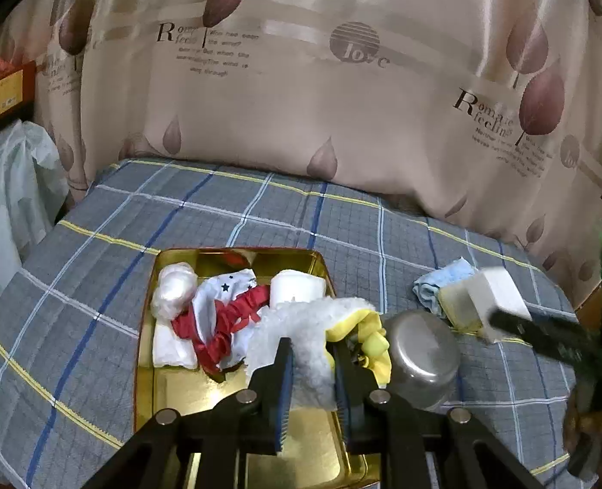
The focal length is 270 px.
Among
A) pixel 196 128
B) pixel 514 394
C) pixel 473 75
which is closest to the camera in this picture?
pixel 514 394

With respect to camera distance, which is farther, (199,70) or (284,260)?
(199,70)

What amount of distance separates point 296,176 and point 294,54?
22.5cm

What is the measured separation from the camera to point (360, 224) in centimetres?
42.0

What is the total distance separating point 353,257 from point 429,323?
14.7 cm

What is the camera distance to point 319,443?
0.575ft

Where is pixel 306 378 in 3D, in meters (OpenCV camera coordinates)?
(0.002, 0.057, 0.102)

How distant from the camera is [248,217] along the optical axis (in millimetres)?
380

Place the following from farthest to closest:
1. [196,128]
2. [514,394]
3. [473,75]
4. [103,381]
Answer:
[196,128], [473,75], [514,394], [103,381]

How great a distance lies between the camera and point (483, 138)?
342mm

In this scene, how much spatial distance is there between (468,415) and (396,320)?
20.3 cm

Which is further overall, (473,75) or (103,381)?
(473,75)

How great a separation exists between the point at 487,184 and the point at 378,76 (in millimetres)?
281

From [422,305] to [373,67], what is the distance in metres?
0.37

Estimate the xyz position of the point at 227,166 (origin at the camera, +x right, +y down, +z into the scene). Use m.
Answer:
(-0.140, -0.151, 0.478)

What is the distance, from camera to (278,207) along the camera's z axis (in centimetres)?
41.2

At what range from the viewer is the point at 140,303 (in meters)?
0.24

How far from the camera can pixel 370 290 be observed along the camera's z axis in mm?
325

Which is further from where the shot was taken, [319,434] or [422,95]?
[422,95]

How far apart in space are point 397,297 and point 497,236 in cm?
37.0

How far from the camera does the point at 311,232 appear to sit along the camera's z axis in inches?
14.99

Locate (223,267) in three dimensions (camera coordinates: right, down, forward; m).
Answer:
(-0.083, 0.024, 0.275)

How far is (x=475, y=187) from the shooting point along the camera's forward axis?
0.42 metres
